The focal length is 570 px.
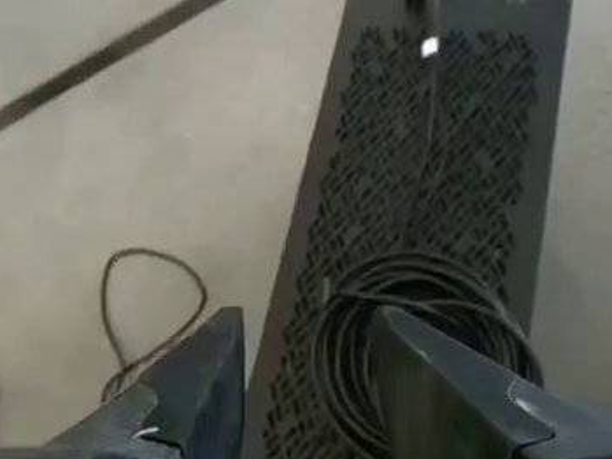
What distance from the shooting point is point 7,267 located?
4.351 feet

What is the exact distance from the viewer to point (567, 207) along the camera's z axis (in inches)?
42.54

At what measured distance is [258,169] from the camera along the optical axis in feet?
4.11

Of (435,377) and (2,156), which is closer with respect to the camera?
(435,377)

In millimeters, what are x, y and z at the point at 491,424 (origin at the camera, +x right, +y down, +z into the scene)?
(20, 22, 64)

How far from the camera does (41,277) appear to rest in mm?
1293

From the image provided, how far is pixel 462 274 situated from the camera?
53.1cm

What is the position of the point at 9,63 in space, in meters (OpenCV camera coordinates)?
(-0.842, -0.471, 1.542)

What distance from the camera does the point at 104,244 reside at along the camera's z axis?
128.1 centimetres

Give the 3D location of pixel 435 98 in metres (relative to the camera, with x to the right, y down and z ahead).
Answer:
(0.133, -0.136, 0.605)

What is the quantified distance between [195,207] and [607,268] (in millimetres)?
811

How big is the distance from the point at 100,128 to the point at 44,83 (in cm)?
26.0

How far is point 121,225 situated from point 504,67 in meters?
0.94

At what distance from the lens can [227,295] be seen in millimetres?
1170

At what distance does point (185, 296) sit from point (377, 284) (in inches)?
29.52

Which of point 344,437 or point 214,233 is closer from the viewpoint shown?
point 344,437

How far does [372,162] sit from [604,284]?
25.16 inches

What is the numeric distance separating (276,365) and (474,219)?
23.4 centimetres

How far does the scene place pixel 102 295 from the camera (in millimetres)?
1248

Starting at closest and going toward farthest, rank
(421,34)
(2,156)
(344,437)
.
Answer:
(344,437), (421,34), (2,156)

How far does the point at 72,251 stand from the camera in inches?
51.04

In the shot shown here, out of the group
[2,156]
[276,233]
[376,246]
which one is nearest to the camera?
[376,246]

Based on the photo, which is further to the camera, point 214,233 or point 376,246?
point 214,233
